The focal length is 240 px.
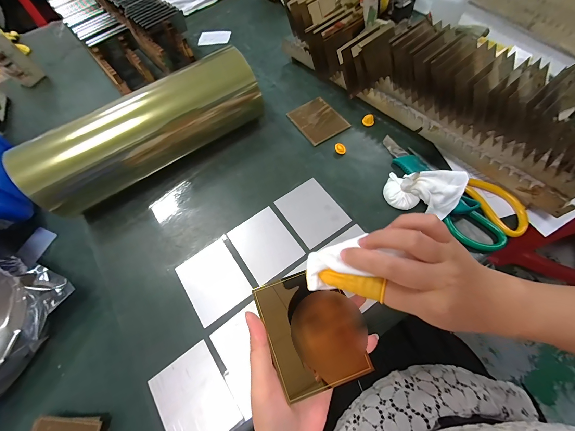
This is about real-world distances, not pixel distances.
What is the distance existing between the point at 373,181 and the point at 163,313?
0.370 m

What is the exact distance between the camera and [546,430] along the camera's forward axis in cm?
20.3

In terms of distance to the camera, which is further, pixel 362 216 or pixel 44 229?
pixel 44 229

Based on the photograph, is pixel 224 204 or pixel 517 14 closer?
pixel 224 204

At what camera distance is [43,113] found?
547 mm

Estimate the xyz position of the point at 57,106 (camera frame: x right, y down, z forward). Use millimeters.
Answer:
(-528, -250, 562)

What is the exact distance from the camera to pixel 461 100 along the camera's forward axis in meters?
0.346

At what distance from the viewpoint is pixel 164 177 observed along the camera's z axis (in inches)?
17.97

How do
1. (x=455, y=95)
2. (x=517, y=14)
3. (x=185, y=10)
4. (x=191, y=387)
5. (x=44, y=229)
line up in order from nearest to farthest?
(x=191, y=387) → (x=455, y=95) → (x=44, y=229) → (x=517, y=14) → (x=185, y=10)

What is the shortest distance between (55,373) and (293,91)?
59.8 cm

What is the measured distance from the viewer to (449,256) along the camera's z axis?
0.626 feet

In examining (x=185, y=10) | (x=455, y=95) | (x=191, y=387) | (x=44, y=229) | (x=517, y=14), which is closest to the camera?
(x=191, y=387)

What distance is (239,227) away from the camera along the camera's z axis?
381mm

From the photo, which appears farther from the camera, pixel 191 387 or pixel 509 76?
pixel 509 76

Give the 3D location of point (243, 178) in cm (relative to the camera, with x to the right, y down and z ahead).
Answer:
(-7.6, -6.5, 42.7)

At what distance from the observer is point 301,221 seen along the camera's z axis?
38.1cm

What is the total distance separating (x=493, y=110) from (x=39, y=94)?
916mm

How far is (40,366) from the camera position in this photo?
0.320m

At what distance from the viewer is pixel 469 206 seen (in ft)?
1.127

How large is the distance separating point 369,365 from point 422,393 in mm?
193

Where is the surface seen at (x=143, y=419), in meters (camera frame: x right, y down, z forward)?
(-0.168, 0.237, 0.285)

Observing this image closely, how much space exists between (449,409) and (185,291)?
14.96 inches

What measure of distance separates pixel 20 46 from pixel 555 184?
1.192 meters
